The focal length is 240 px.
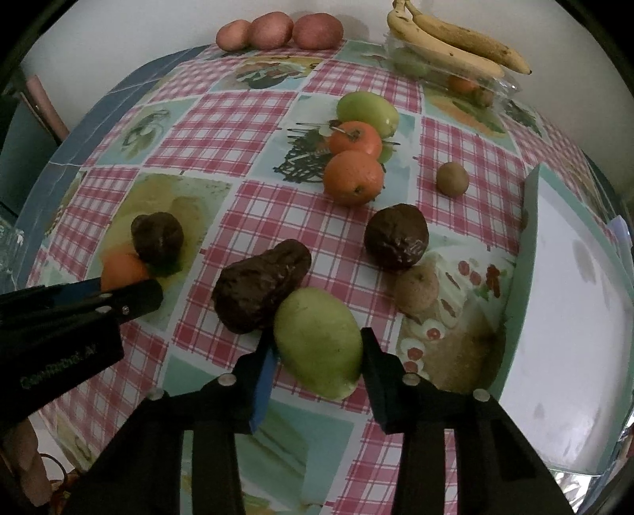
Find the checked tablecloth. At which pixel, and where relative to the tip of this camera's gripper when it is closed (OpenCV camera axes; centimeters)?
(253, 206), offset (-4.3, -8.1, 2.7)

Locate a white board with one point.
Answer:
(566, 317)

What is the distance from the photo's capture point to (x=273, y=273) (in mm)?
108

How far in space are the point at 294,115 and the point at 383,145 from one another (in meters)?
0.086

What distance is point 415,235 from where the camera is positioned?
11.7cm

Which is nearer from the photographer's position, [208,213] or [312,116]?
[208,213]

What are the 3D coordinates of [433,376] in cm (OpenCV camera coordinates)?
(6.7, 6.0, 11.8)

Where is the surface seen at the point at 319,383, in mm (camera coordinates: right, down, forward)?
(1, 46, 93)

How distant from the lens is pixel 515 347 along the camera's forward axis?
9.1cm

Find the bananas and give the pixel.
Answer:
[455,43]

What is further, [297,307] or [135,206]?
[135,206]

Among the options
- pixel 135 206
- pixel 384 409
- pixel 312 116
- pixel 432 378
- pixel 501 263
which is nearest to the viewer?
pixel 384 409

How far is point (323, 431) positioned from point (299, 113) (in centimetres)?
24.3

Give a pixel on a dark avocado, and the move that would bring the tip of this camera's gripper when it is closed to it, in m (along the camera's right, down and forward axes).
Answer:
(261,285), offset (-0.025, -0.030, -0.026)

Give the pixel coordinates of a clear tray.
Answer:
[503, 85]

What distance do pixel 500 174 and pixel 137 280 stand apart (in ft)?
0.973

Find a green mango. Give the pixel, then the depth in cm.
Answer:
(368, 106), 14.6 cm

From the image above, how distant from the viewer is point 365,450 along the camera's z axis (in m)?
0.105

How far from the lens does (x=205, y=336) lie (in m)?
0.128

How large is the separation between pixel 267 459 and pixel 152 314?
0.113m

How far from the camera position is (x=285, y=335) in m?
0.096

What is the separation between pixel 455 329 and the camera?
0.126 metres

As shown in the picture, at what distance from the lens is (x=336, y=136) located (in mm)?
143
